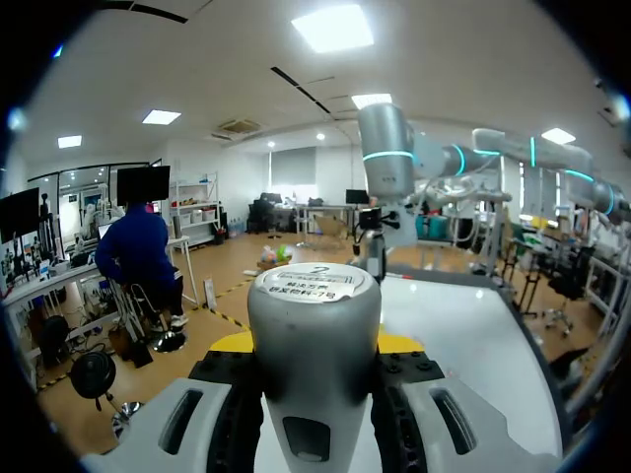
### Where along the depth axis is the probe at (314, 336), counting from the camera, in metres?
Approximately 0.060 m.

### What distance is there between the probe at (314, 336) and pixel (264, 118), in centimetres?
I'd say 428.6 cm.

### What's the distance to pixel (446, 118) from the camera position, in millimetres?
Its depth is about 2841 mm.

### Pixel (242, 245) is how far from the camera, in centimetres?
Around 431.4 cm.

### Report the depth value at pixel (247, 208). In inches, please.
219.6 in, roughly.

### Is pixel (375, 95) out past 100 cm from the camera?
yes

